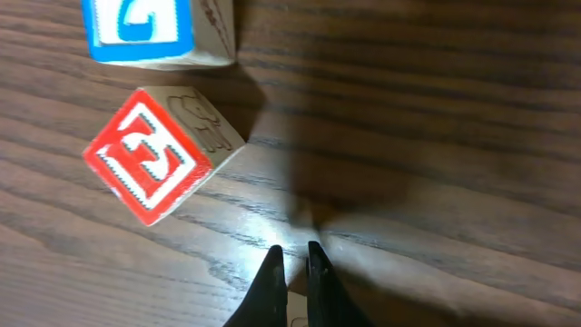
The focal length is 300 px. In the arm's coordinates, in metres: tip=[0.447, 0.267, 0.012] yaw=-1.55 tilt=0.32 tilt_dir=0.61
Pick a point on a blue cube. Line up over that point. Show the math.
Blue cube: pixel (136, 26)
Going straight down, the gripper lands at: (295, 246)
Error right in the image ≈ -0.036 m
Error up in the image ≈ 0.072 m
Image right, in the arm's axes = (cos(yaw), sin(yaw)) = (cos(-1.55), sin(-1.55)) = (0.021, -1.000)
Image up, in the arm's axes = (-sin(yaw), cos(yaw)) = (1.000, 0.021)
Move = error right × image right + error up × image up = -0.036 × (0.021, -1.000) + 0.072 × (1.000, 0.021) = (0.071, 0.038) m
New position = tip + move = (0.447, 0.267) + (0.071, 0.038) = (0.518, 0.305) m
Distance to move = √(0.071² + 0.038²) = 0.081 m
Lined up already (within 0.02 m)? 0.081 ≥ 0.02, so no
